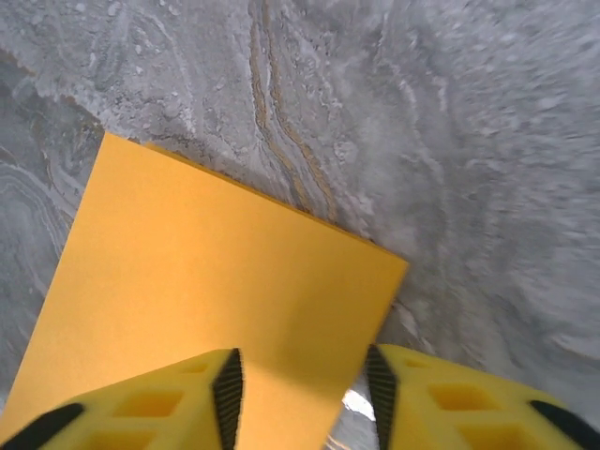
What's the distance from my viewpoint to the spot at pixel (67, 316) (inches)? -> It's about 4.6 in away.
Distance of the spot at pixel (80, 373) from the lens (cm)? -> 11.8 cm, roughly.
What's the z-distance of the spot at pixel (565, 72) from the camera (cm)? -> Estimated at 8.2 cm.
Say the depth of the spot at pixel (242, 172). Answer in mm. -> About 113 mm from the camera.
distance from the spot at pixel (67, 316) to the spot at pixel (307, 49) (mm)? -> About 112 mm, straight-line.
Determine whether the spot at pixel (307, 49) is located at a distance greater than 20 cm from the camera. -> no
